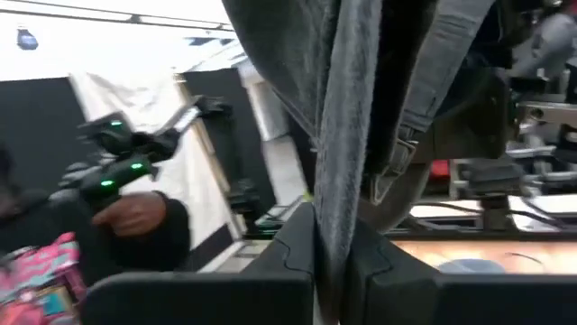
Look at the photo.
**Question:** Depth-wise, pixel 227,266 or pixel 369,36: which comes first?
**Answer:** pixel 369,36

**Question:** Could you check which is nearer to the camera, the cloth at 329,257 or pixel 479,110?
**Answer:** cloth at 329,257

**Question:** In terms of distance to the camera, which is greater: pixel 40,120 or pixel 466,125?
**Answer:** pixel 40,120

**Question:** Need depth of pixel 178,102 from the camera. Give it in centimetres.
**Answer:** 260.6

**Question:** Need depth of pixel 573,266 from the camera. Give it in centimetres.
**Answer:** 43.7

